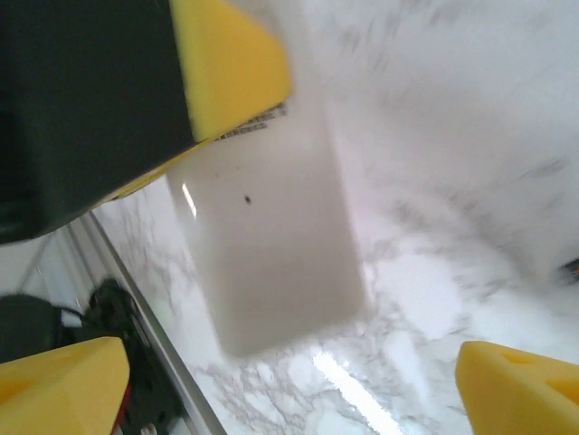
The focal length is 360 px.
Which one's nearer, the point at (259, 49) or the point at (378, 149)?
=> the point at (259, 49)
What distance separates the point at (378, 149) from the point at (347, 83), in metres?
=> approx. 0.072 metres
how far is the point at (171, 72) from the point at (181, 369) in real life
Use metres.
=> approx. 0.304 metres
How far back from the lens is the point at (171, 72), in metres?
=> approx. 0.077 metres
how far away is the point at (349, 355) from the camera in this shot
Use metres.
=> approx. 0.235 metres
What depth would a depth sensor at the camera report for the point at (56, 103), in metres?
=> approx. 0.072 metres
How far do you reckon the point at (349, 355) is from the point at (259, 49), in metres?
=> approx. 0.201 metres
